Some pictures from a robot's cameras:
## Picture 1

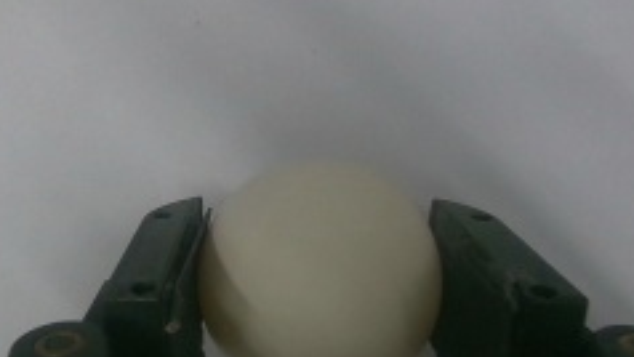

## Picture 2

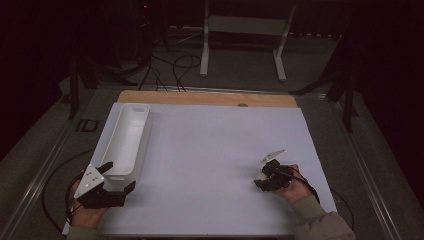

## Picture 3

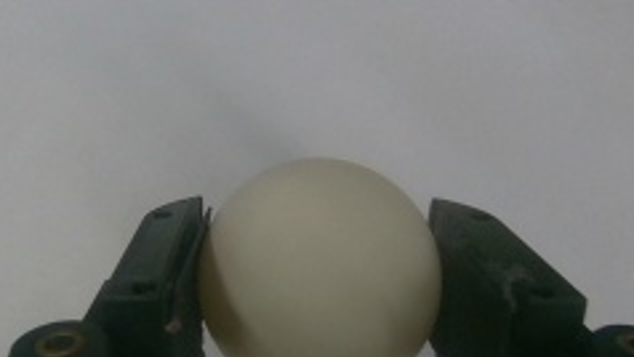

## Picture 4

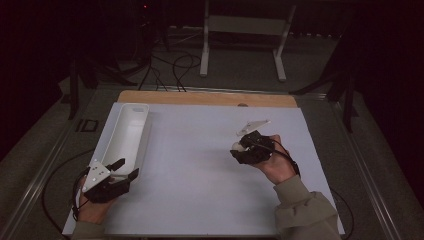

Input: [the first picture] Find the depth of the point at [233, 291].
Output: Roughly 86 mm from the viewpoint.
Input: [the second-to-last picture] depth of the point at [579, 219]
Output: The point at [579, 219] sits about 275 mm away.
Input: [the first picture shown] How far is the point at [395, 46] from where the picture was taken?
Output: Estimated at 133 mm.
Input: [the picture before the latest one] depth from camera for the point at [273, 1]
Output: Roughly 294 mm.
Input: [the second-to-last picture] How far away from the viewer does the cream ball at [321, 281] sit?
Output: Roughly 84 mm.
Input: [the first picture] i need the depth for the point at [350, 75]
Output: Looks like 130 mm.
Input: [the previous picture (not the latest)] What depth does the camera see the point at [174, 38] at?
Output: That's 274 mm.
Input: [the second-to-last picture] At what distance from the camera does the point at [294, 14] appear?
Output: Maybe 293 mm.
